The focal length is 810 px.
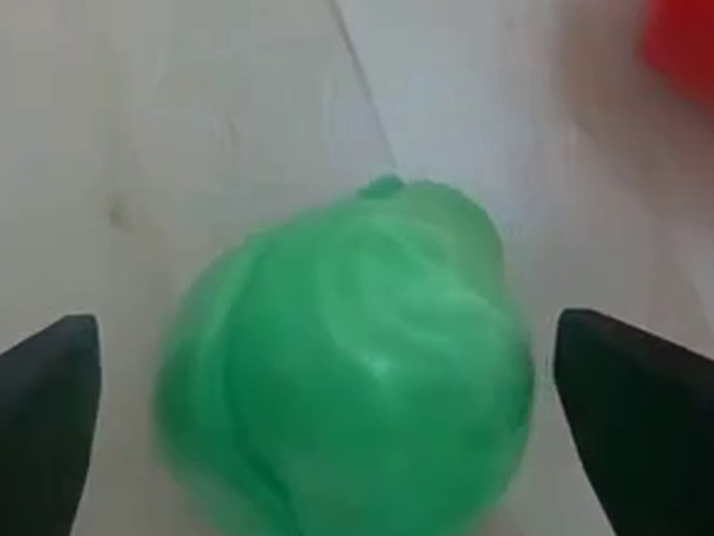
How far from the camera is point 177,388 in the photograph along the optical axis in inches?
4.26

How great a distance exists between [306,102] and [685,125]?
0.229ft

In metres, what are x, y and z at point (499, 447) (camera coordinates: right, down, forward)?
(0.018, 0.022, 0.107)

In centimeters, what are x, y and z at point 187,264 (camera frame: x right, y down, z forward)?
(-3.0, -0.1, 13.9)

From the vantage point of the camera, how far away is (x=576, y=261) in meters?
0.15

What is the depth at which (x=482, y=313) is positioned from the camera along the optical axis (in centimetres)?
10.5

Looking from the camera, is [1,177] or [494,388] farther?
[1,177]

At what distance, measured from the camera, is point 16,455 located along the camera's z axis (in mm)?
76

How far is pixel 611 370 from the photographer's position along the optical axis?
9.7cm

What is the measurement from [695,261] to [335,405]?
0.08 m

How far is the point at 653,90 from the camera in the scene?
154 mm

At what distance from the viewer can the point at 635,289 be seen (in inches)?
5.91

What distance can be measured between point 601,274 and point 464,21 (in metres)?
0.05

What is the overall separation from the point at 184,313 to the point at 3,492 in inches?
1.71

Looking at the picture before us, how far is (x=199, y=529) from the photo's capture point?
13.5cm

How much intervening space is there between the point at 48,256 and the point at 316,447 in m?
0.06

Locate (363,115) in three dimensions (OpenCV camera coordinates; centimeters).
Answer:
(0.1, -2.8, 14.6)

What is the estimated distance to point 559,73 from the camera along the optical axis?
0.15 m

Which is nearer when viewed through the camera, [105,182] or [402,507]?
[402,507]
